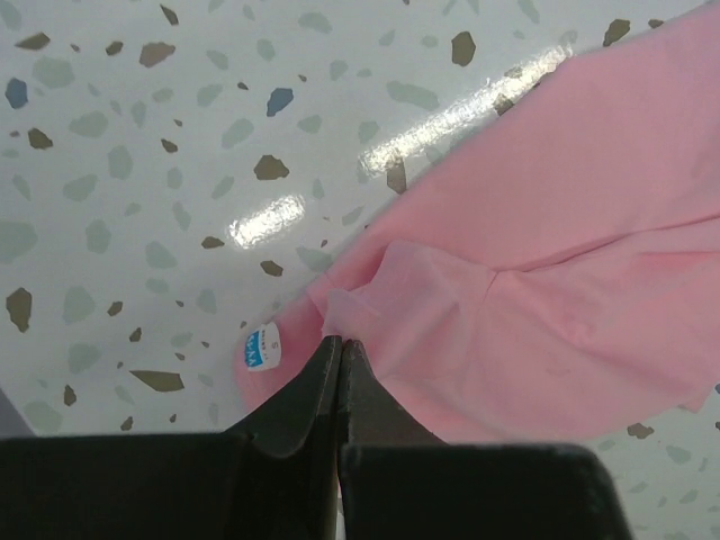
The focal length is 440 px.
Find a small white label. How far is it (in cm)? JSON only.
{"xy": [261, 347], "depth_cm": 23.9}
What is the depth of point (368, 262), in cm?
25.8
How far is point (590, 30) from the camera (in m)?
0.253
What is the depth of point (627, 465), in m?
0.296
